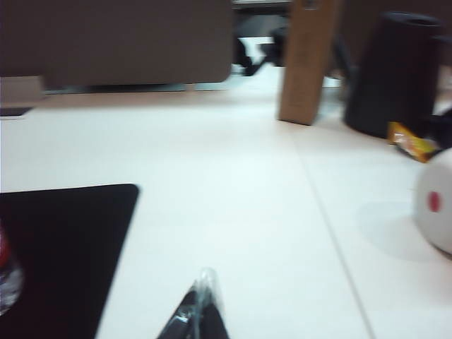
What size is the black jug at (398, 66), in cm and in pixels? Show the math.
True size ≈ 18.9 cm
Endpoints: (382, 137), (411, 13)
Size in pixels = √((411 − 382)² + (137 − 13)²) = 127 px
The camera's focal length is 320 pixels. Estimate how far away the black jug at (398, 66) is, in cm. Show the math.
Distance = focal length × true size ÷ size in pixels = 320 × 18.9 ÷ 127 = 47.6 cm
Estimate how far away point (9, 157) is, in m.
0.483
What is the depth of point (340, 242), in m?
0.318
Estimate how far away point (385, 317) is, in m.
0.247
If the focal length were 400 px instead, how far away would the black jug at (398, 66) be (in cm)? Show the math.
Distance = focal length × true size ÷ size in pixels = 400 × 18.9 ÷ 127 = 59.5 cm
